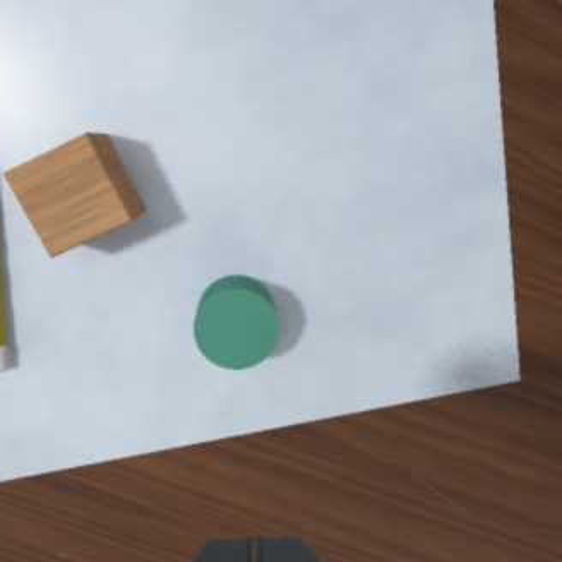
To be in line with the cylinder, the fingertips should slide 7 millimetres left.
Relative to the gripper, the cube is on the left.
